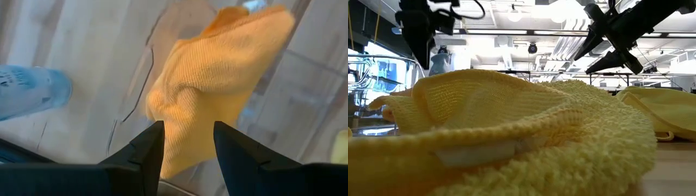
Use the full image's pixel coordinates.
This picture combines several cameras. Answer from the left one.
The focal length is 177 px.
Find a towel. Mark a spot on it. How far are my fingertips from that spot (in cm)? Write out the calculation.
Where the fingertips would meet: pixel (191, 130), depth ≈ 11.0 cm
Towel: pixel (217, 82), depth ≈ 16.1 cm
Ahead = object depth - fingertip depth = 16.1 - 11.0 = 5.1 cm
Right of the fingertips ≈ 2.9 cm
Down from the fingertips ≈ -3.5 cm
Distance = √(ahead² + right² + down²) = √(5.1² + 2.9² + (-3.5)²) = 6.8 cm
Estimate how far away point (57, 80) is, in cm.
24.0
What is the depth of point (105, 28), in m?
0.252
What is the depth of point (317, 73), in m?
0.242
